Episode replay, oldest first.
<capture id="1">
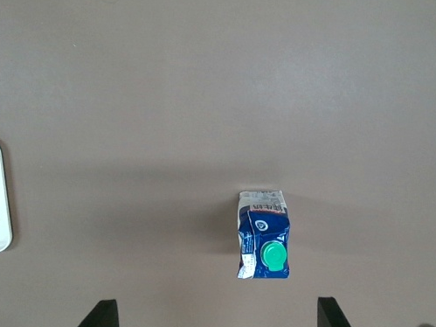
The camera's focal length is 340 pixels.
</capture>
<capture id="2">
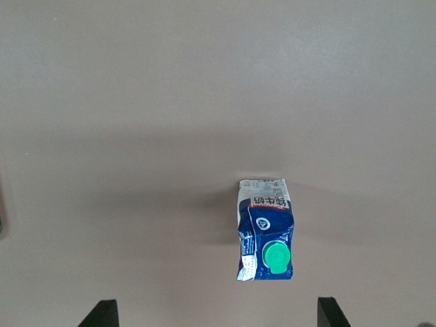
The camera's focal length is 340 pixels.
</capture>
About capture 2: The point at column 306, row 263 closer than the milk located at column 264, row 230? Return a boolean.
False

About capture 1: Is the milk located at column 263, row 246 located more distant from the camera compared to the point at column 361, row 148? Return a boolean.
False

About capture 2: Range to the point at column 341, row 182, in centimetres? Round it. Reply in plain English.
Estimated at 55 centimetres.

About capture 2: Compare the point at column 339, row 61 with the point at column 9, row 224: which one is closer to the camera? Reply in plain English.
That would be the point at column 339, row 61.

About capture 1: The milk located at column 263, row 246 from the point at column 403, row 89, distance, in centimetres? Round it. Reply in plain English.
My estimate is 37 centimetres.

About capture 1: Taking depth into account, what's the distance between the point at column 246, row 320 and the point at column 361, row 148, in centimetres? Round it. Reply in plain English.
They're about 39 centimetres apart.

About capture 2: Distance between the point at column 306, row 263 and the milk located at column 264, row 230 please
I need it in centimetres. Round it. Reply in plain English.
25 centimetres or so.

